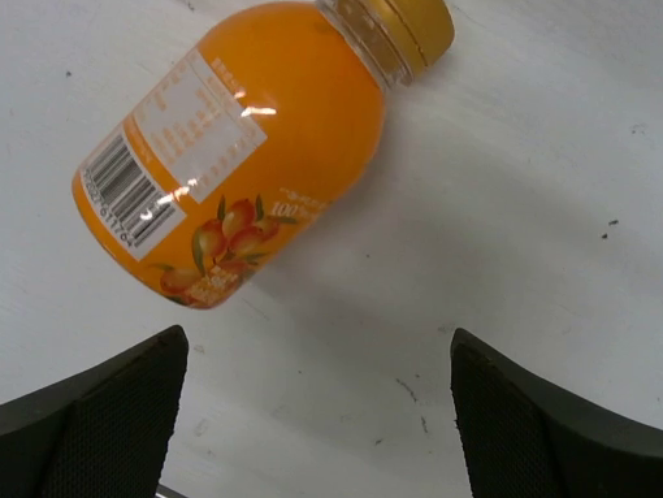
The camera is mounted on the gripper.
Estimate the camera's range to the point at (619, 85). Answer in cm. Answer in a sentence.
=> The camera sees the point at (619, 85) at a depth of 17.3 centimeters.
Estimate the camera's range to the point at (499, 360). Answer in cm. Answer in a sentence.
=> The camera sees the point at (499, 360) at a depth of 11.4 centimeters.
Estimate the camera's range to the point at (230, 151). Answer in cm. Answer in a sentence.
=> The camera sees the point at (230, 151) at a depth of 13.6 centimeters.
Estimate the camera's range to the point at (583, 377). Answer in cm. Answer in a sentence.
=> The camera sees the point at (583, 377) at a depth of 21.7 centimeters.
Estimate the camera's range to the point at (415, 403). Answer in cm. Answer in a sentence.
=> The camera sees the point at (415, 403) at a depth of 23.8 centimeters.
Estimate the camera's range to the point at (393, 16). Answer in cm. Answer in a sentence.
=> The camera sees the point at (393, 16) at a depth of 14.0 centimeters.
